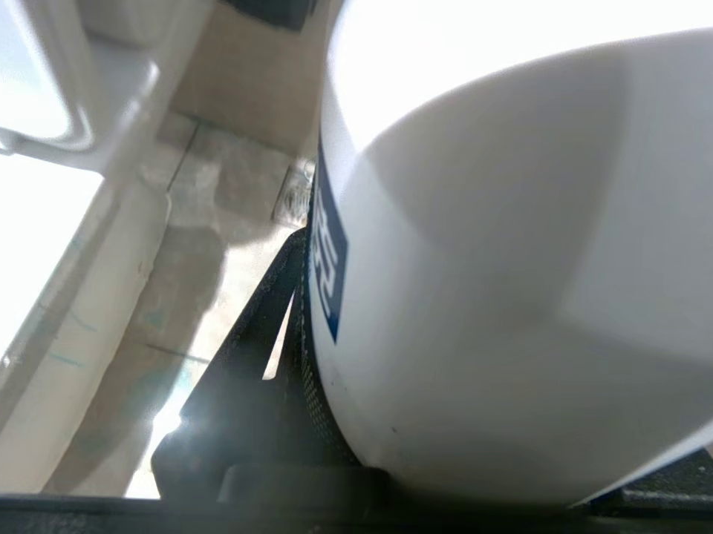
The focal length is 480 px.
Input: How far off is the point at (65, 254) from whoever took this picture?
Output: Roughly 285 mm.
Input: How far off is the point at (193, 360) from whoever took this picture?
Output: Roughly 675 mm.
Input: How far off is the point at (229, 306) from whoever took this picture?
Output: Roughly 712 mm.
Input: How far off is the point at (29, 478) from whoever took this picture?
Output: Roughly 521 mm.
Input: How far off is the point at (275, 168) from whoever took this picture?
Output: Roughly 807 mm.
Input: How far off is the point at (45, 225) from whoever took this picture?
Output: Roughly 283 mm.
